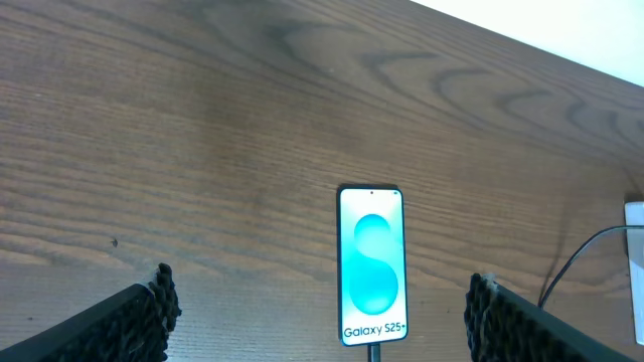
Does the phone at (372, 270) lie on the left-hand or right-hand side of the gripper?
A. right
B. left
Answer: A
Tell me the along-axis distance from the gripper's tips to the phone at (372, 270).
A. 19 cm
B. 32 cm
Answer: A
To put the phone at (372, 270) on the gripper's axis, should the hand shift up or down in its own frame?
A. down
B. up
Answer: A
